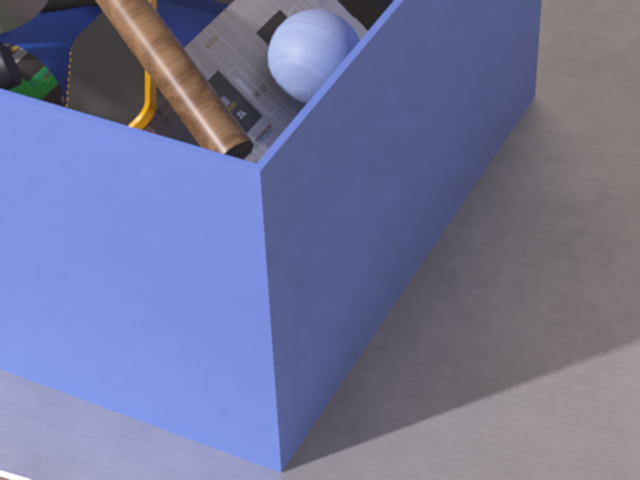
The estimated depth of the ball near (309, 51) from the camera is 0.94 m.
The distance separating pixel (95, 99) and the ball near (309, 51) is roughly 0.13 m.
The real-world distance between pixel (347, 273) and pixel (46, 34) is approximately 0.33 m.
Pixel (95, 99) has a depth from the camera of 0.97 m.
